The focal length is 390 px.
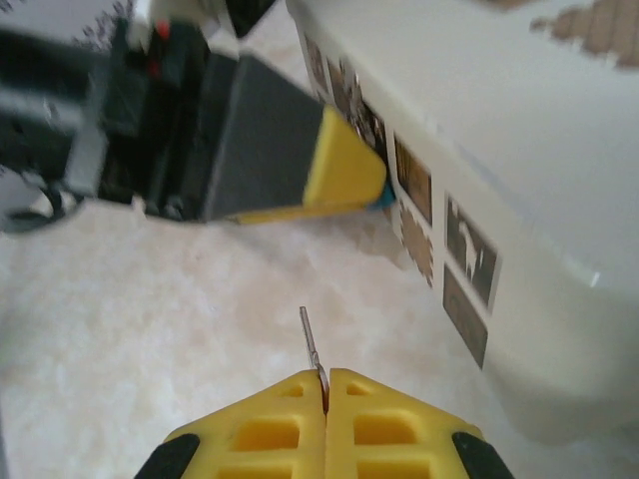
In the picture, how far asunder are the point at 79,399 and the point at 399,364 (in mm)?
236

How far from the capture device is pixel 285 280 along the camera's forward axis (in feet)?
0.849

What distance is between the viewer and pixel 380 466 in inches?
2.30

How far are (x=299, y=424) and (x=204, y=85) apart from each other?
11.7 centimetres

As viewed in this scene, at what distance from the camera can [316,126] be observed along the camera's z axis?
5.36 inches

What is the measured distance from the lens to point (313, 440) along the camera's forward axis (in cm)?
6.3

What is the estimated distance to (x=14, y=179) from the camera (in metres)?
0.583

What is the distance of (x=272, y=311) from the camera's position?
249mm

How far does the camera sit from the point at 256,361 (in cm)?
23.2

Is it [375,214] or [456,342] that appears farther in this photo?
[375,214]

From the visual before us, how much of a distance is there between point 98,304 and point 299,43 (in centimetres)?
35.7

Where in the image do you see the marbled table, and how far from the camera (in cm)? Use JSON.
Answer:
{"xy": [150, 299], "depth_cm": 31.0}

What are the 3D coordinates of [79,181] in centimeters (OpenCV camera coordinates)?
(-7.3, -1.9, 11.8)

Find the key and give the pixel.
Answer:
[311, 346]

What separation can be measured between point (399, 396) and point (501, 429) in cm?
11.2

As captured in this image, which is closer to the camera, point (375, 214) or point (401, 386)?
point (401, 386)

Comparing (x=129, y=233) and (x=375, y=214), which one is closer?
(x=375, y=214)

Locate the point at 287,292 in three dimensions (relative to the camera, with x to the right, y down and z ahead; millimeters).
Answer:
(-21, 32, 252)

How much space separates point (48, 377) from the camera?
0.310m
